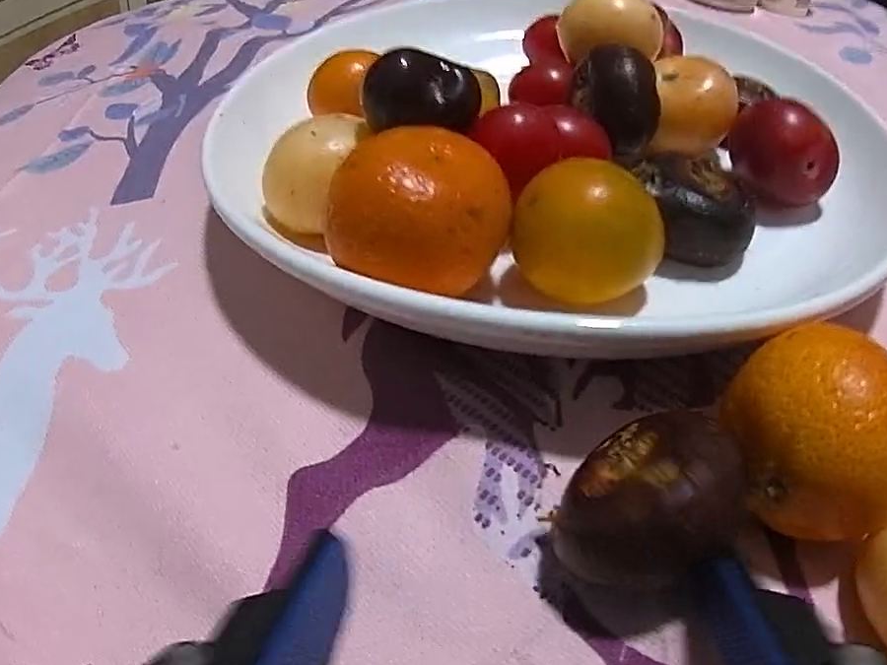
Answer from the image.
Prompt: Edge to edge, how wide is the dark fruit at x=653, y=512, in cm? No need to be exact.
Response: The dark fruit at x=653, y=512 has a width of 4 cm.

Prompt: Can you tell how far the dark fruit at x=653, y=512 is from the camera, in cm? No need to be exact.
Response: The dark fruit at x=653, y=512 has a depth from the camera of 10 cm.

